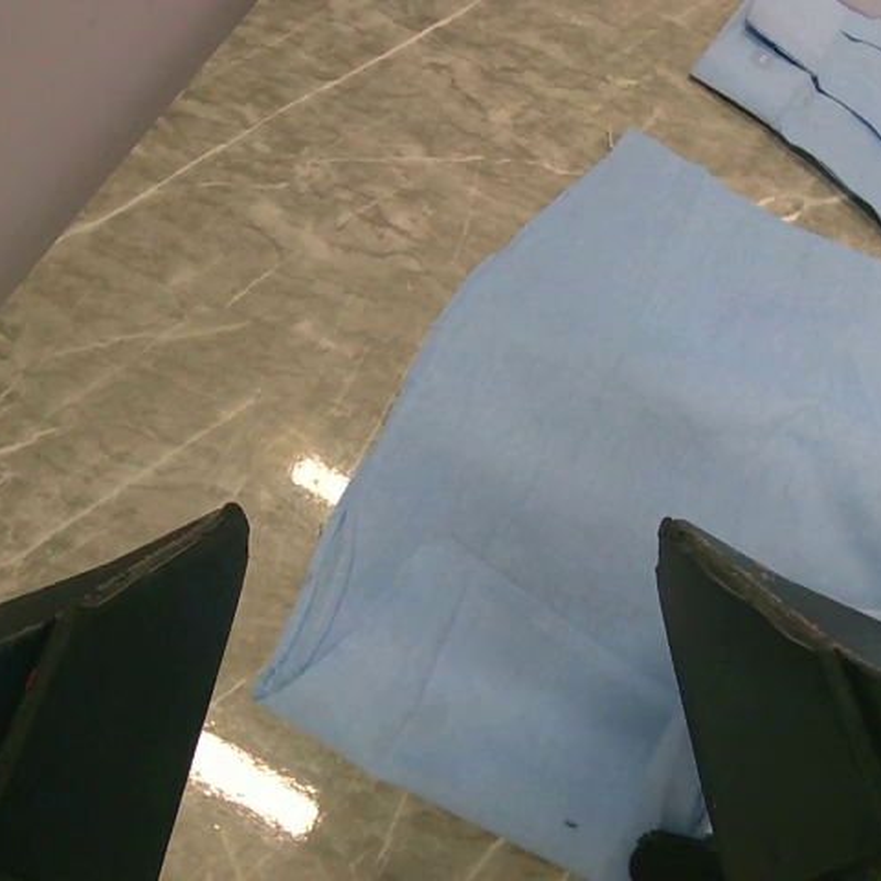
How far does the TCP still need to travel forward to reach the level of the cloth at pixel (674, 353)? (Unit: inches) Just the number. 7.7
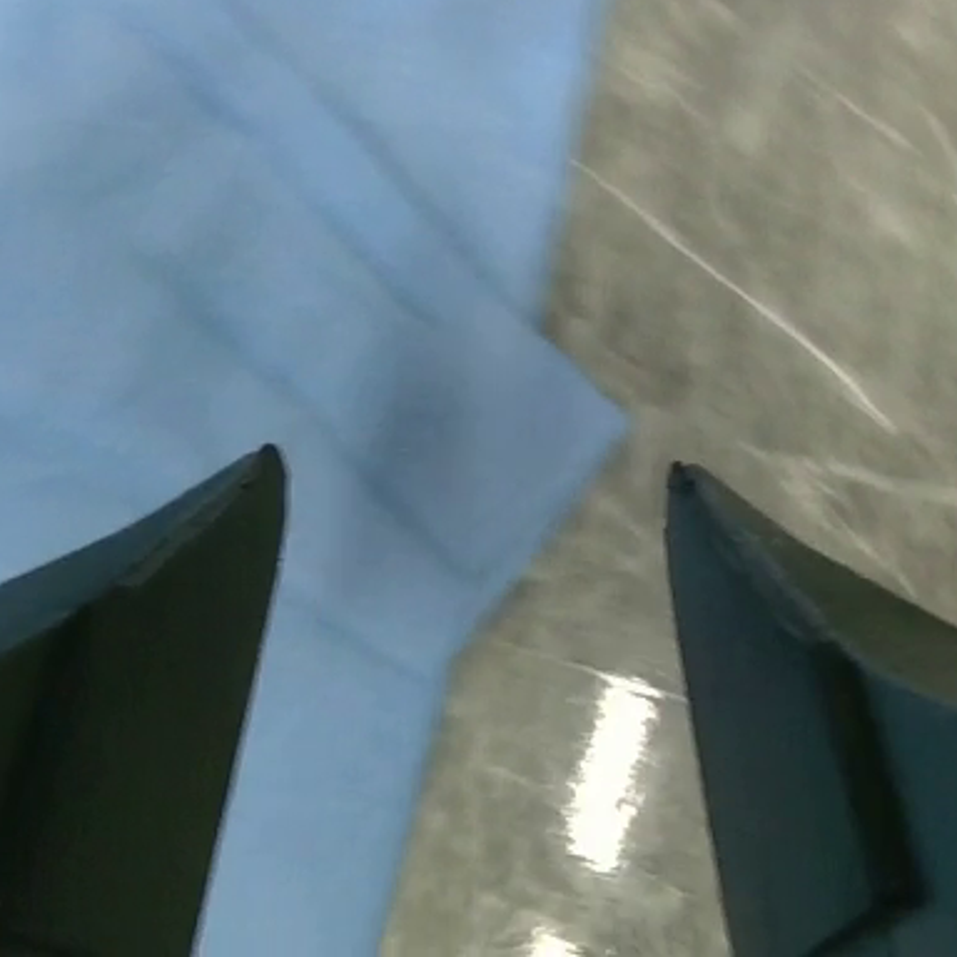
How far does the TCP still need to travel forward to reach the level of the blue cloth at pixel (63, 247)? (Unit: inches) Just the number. 4.7
